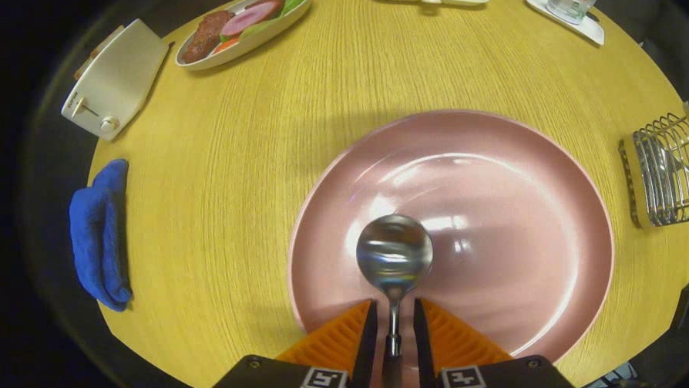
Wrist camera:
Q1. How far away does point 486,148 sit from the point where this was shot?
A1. 14.0 centimeters

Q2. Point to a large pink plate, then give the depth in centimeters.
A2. 515,173, 13.5 centimeters

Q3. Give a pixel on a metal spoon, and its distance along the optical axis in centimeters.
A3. 394,254, 12.4 centimeters

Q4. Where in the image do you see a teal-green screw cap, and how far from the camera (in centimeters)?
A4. I can't answer that: there isn't a teal-green screw cap in the photo.

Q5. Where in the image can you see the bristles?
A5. The camera can't see the bristles from here.

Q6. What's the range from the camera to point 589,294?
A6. 9.3 centimeters

